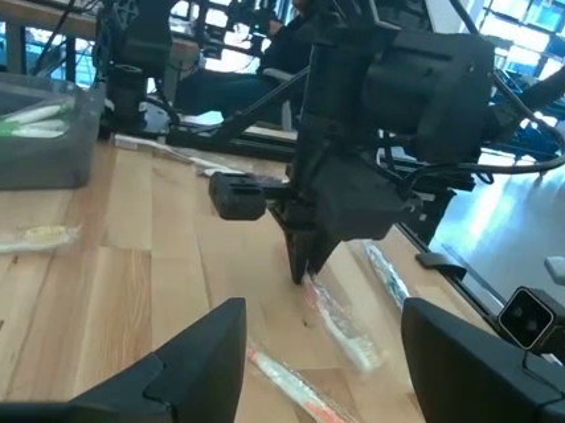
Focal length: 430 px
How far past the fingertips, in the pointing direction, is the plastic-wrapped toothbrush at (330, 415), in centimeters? 12.2
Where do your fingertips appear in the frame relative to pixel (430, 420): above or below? above
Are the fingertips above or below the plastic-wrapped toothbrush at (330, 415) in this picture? above
